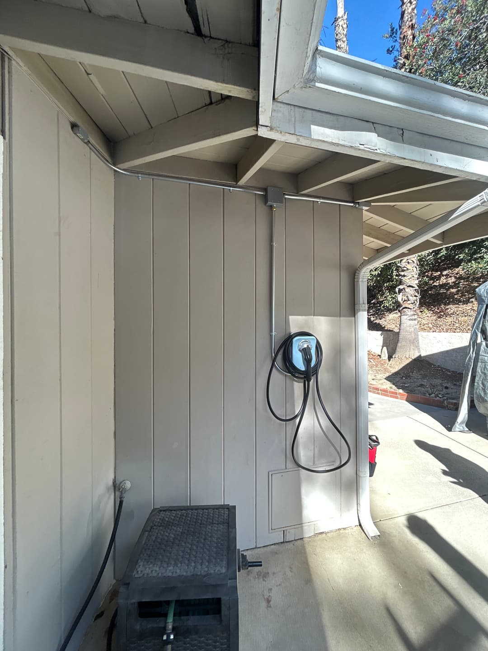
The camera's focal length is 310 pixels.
Question: Any idea how far the wooden rafter beam near column 189, row 132 is from the black charging cable near column 306, row 389?
Answer: Approx. 1.59 m

Question: Depth reading at the wooden rafter beam near column 189, row 132?
Answer: Approx. 1.50 m

Question: Depth to the black charging cable near column 306, row 389, please.
Answer: Approx. 2.02 m

Question: At what distance from the camera does the surface at column 210, row 4 appear?
Answer: Approx. 1.06 m

Question: Assess if the surface at column 310, row 77 is at a larger distance from the camera than the surface at column 209, row 105.
Answer: No

Question: what is distance of the surface at column 118, row 290 to the camera
Answer: Approx. 1.85 m

